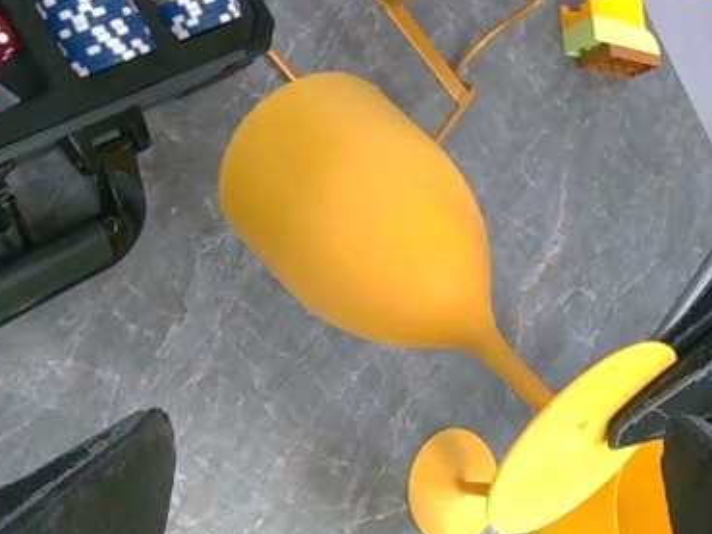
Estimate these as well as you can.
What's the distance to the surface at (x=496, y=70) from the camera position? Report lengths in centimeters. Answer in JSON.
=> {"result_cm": 60.1}
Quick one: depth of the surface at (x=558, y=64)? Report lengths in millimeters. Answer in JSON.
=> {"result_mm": 640}
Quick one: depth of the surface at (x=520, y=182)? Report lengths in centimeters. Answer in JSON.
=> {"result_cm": 59.8}
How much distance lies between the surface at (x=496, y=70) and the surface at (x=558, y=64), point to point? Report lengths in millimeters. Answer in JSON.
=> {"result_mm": 69}
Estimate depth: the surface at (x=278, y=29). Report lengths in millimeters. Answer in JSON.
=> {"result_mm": 503}
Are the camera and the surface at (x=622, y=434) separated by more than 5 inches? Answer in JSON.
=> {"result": true}
